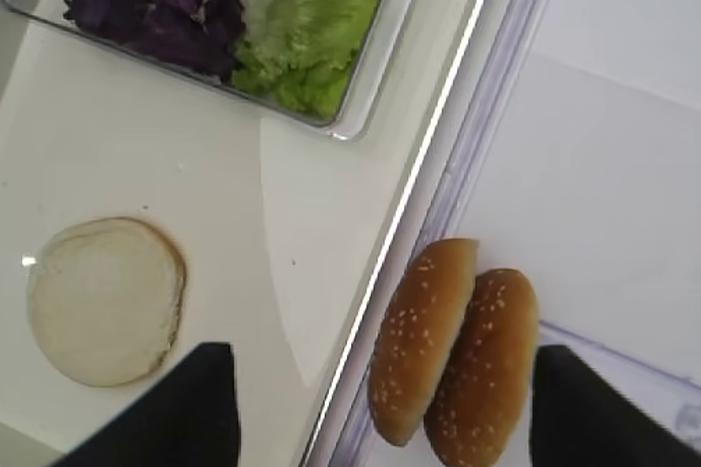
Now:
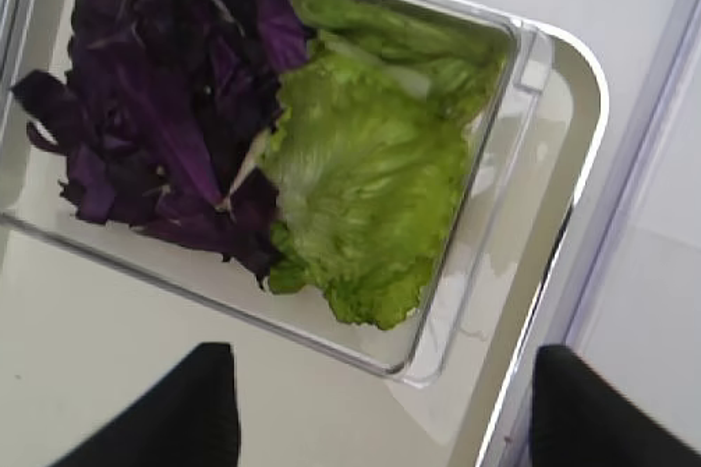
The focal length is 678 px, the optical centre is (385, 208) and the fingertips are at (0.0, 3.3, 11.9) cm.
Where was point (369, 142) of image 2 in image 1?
out of view
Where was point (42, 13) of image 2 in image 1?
out of view
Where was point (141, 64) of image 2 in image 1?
out of view
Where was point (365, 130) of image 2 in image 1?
out of view
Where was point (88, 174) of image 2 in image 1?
out of view
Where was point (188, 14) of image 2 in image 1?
out of view
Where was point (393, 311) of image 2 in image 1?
[331, 106]
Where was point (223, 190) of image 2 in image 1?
[199, 1]
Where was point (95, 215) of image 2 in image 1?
[92, 24]
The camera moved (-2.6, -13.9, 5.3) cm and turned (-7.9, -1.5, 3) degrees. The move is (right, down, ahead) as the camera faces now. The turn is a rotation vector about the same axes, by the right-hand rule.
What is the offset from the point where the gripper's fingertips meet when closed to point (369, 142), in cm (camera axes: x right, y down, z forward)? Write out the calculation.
Match in image 1: out of view, so can't triangulate
Depth by eye ≈ 25.6 cm
Right of the camera = (x - centre x) · depth / focal length = (369 - 385) · 25.6 / 678 = -0.6 cm
Down from the camera = (y - centre y) · depth / focal length = (142 - 208) · 25.6 / 678 = -2.5 cm
Offset = (right, down, depth) - fingertips = (-0.6, -2.5, 25.6) - (0.0, 3.3, 11.9) = (-0.6, -5.8, 13.7) cm
If I closed now, would that point be between the fingertips? no
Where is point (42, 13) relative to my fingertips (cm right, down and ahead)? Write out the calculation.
Match in image 1: out of view, so can't triangulate
Depth by eye ≈ 28.3 cm
Right of the camera = (x - centre x) · depth / focal length = (42 - 385) · 28.3 / 678 = -14.3 cm
Down from the camera = (y - centre y) · depth / focal length = (13 - 208) · 28.3 / 678 = -8.1 cm
Offset = (right, down, depth) - fingertips = (-14.3, -8.1, 28.3) - (0.0, 3.3, 11.9) = (-14.3, -11.4, 16.4) cm
If I closed now, would that point be between the fingertips? no
